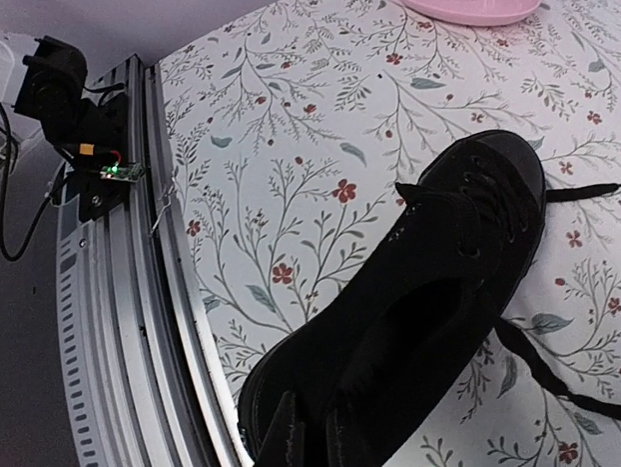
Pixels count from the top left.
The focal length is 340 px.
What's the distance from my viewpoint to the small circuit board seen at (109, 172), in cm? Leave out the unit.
31.1
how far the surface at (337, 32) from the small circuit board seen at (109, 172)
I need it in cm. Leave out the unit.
29.6
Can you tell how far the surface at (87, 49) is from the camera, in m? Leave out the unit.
0.413
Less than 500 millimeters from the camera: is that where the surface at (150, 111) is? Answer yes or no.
yes
